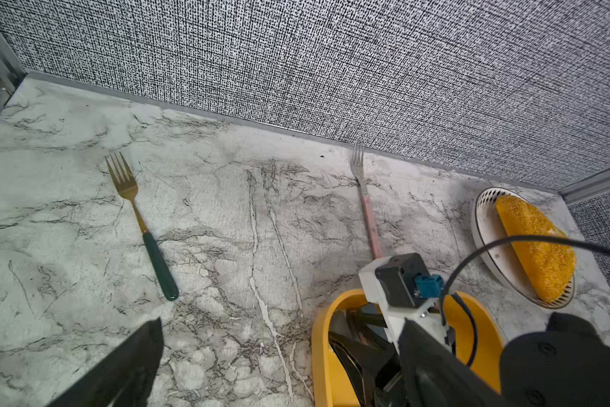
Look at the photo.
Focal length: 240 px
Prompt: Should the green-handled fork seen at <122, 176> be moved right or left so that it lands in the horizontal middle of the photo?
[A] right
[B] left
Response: [A]

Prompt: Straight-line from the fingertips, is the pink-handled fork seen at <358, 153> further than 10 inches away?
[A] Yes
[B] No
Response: [A]

